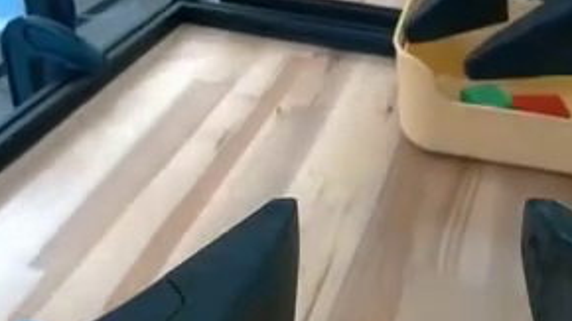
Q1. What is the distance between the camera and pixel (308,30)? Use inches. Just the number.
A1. 23.6

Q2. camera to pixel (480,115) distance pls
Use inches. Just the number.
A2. 16.4

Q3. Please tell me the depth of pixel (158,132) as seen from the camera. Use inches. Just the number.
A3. 18.9

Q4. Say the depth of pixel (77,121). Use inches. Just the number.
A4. 19.4

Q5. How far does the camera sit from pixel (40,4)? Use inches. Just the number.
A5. 80.2

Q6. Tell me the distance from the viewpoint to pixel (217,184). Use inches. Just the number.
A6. 17.0

